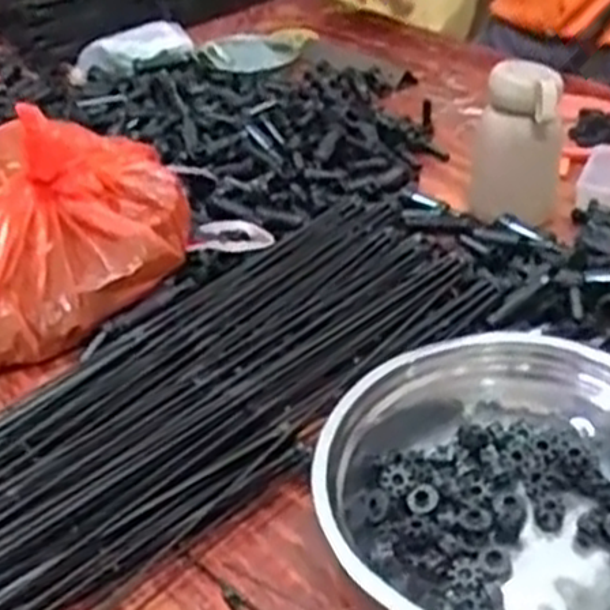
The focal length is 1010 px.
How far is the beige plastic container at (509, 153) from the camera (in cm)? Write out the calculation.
Edges: (513, 58), (492, 221)
Actual size ≈ 14.8 cm
Size in pixels = √((513 − 492)² + (221 − 58)²) = 164 px
Depth = focal length × actual size ÷ size in pixels = 1010 × 14.8 ÷ 164 = 91.1 cm
